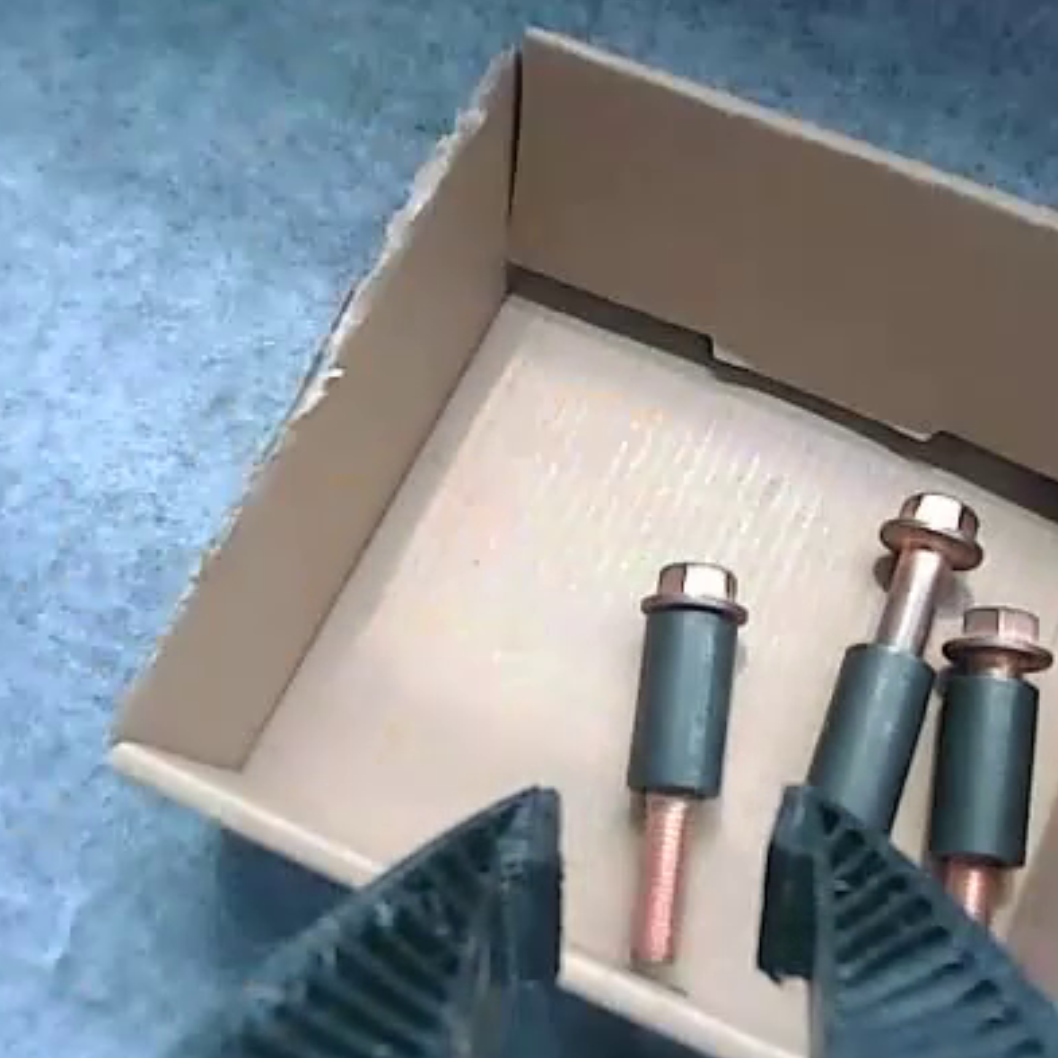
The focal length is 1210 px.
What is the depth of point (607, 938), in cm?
22.9
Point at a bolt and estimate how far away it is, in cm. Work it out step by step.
Pixel: (932, 537)
Edge pixels: (925, 647), (934, 494)
Size in pixels = √((934 − 925)² + (647 − 494)²) = 153 px
Physical size ≈ 3.0 cm
Depth = focal length × physical size ÷ size in pixels = 1210 × 3.0 ÷ 153 = 23.7 cm
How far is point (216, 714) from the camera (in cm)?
22.0
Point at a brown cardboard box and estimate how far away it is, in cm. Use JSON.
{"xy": [663, 321], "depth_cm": 26.5}
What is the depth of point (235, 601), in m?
0.211
